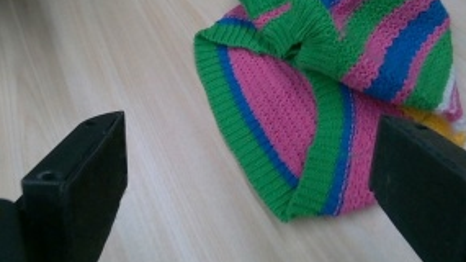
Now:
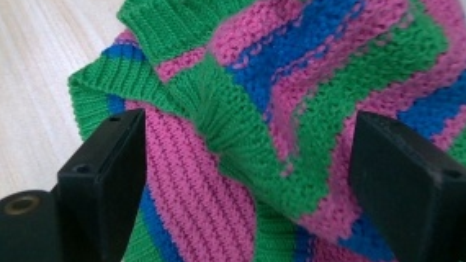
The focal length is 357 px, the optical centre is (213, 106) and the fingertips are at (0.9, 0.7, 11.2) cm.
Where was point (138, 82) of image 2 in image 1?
[238, 36]
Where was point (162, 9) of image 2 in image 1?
out of view
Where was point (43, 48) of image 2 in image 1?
[172, 26]
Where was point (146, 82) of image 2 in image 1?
[243, 36]
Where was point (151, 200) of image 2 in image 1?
[246, 103]
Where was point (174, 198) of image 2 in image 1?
[263, 99]
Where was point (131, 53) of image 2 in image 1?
[234, 21]
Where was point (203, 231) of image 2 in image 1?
[282, 120]
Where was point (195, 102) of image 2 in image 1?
[280, 34]
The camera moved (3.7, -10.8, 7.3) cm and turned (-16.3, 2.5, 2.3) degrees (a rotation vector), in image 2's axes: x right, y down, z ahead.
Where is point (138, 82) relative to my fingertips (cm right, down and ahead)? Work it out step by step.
Same point in image 1: (238, 36)
Lens distortion: small
Corrected for the turn = (238, 36) rotated by (16.3, -2.5, -2.3) degrees = (219, -79)
Parallax in y = -79 - 82 = -161 px
Pixels from centre = -79 - 106 = -185 px
Depth = (focal length * move down - pixels from centre * move ahead) / parallax = (357 * (-10.8) - (-185) * 7.3) / (-161) = (-3855.6 - (-1350.5)) / (-161) = -2505.1 / (-161) = 15.6 cm
Right of the camera = (x - centre x) * depth / focal length = (138 - 213) * 15.6 / 357 = -3.3 cm
Down from the camera = (y - centre y) * depth / focal length = (82 - 106) * 15.6 / 357 = -1.0 cm
Offset = (right, down, depth) - fingertips = (-3.3, -1.0, 15.6) - (0.9, 0.7, 11.2) = (-4.2, -1.7, 4.4) cm
Is that point where the fingertips would close? no
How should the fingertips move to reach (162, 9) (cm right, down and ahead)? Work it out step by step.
Same point in image 1: out of view, so can't triangulate
Depth by eye: about 12.3 cm
Right of the camera = (x - centre x) * depth / focal length = (162 - 213) * 12.3 / 357 = -1.8 cm
Down from the camera = (y - centre y) * depth / focal length = (9 - 106) * 12.3 / 357 = -3.3 cm
Offset = (right, down, depth) - fingertips = (-1.8, -3.3, 12.3) - (0.9, 0.7, 11.2) = (-2.7, -4.0, 1.1) cm
Is that point where the fingertips would close? no
